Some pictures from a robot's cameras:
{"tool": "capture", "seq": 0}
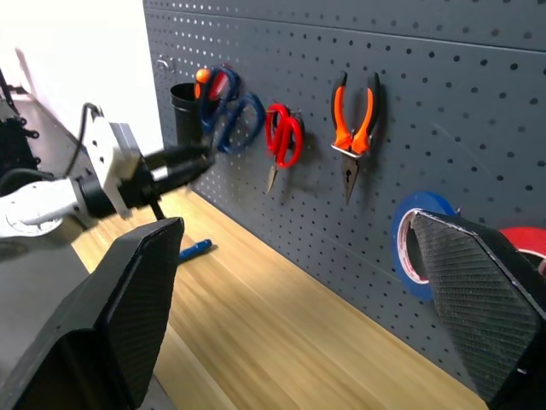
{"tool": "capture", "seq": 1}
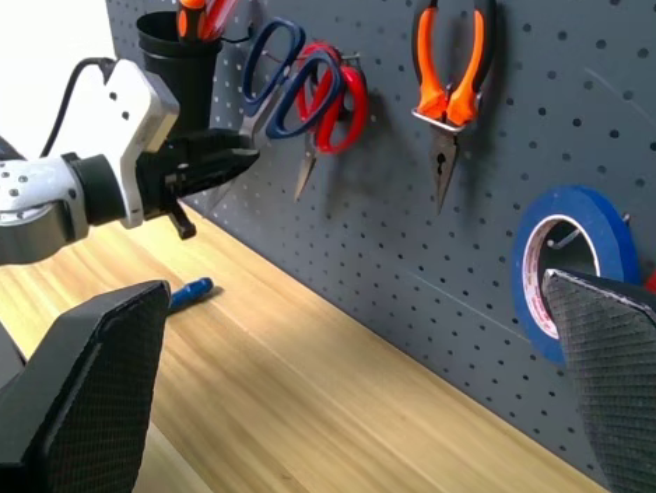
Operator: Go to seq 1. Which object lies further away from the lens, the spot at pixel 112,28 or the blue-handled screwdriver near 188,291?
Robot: spot at pixel 112,28
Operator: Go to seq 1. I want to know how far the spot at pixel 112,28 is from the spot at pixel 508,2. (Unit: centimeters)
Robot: 60.5
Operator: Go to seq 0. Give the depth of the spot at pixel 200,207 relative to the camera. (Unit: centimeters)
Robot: 75.7
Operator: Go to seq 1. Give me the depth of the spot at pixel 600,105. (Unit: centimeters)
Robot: 34.9
